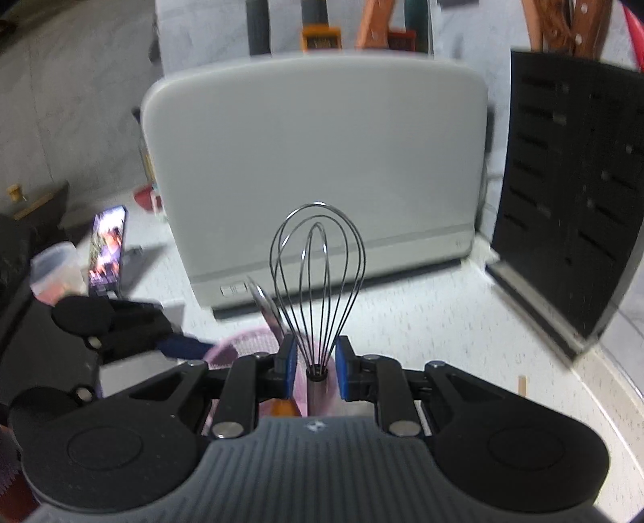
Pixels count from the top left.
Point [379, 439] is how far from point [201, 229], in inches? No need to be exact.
11 in
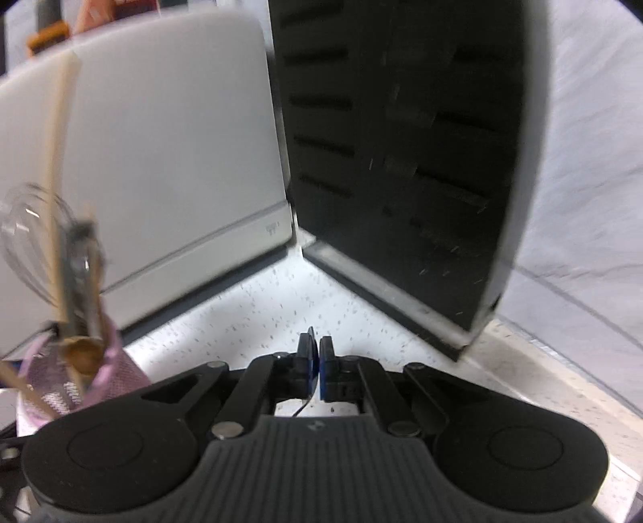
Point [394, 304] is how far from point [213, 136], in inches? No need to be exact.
8 in
